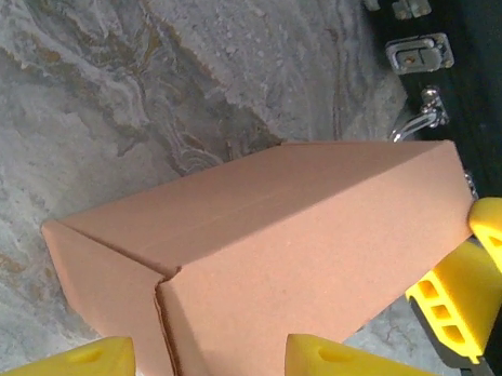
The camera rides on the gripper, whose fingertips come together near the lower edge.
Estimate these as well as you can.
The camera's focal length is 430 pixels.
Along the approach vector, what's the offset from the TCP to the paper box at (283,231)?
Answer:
approx. 1.5 in
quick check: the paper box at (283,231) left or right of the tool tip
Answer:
right
